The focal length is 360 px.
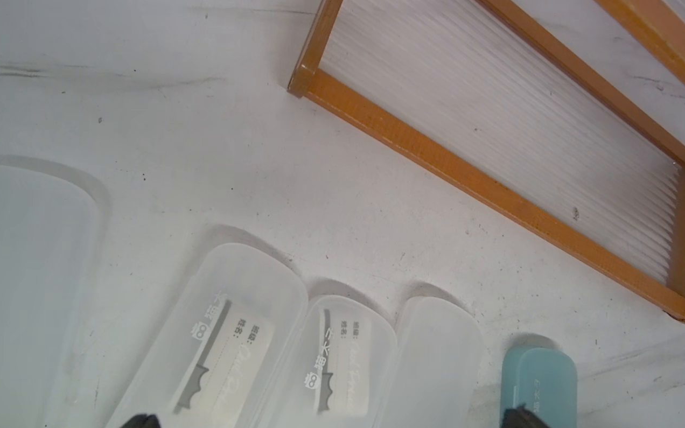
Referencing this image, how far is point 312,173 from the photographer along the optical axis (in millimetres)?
269

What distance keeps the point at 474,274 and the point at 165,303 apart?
250mm

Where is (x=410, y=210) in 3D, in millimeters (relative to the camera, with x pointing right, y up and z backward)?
(55, 2, -304)

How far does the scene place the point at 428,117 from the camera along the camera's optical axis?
313 mm

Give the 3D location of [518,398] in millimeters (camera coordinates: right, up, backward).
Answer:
(149, -148, -320)

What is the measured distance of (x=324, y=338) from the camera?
0.842 feet

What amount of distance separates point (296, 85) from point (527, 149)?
0.780 ft

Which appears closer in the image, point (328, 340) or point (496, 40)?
point (328, 340)

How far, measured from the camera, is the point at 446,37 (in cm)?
33.2

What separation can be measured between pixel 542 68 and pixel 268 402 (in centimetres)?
38.4

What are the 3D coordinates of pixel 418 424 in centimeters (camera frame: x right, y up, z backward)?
(5.7, -15.3, -28.2)

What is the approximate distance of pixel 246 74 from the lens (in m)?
0.255

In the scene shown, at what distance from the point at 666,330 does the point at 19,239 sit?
24.35 inches

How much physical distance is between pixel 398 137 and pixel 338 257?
97mm

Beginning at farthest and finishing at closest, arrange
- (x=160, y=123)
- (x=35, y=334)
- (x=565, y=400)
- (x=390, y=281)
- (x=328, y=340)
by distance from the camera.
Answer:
(x=565, y=400) → (x=390, y=281) → (x=328, y=340) → (x=160, y=123) → (x=35, y=334)

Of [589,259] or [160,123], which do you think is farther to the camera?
[589,259]

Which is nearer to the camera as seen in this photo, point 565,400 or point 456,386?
point 456,386

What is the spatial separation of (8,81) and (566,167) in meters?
0.454

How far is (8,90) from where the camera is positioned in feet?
0.632

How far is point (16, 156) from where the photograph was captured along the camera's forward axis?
0.624 feet

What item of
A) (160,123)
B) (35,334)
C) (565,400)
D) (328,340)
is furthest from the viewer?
(565,400)

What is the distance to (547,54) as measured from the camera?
383 mm

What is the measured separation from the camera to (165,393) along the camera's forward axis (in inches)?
8.18
